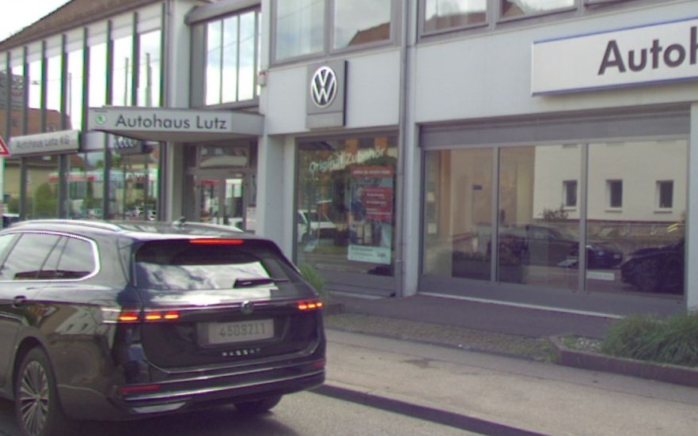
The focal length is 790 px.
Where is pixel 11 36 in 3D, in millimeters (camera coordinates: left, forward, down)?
(10521, 26892, -5656)

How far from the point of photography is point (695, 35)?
916 cm

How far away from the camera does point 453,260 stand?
12.8 meters

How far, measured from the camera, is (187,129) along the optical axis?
63.4ft

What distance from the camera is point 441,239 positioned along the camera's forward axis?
13.7 m

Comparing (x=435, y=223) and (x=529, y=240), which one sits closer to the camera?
(x=435, y=223)

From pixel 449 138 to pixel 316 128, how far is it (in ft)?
13.2

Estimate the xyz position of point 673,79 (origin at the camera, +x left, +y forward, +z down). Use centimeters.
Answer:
(-414, 958, -172)

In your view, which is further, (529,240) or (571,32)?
(529,240)

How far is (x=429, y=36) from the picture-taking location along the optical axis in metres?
12.9

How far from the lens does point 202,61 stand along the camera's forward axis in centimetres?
1973

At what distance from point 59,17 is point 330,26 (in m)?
12.0

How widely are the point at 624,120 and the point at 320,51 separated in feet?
21.4

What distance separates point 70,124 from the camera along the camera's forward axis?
2296 centimetres

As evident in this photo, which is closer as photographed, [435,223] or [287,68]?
[435,223]

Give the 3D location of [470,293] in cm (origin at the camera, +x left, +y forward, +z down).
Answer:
(-179, 1135, 107)

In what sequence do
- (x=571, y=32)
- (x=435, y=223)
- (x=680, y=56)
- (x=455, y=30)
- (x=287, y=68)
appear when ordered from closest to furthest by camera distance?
(x=680, y=56)
(x=571, y=32)
(x=455, y=30)
(x=435, y=223)
(x=287, y=68)

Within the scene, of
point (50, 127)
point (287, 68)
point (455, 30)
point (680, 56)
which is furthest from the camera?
point (50, 127)

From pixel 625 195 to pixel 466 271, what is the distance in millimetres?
7066

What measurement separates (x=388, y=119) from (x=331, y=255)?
30.8 ft

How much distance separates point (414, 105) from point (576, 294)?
4.26 m

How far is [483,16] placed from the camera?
12048 mm

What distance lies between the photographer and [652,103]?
32.9 feet
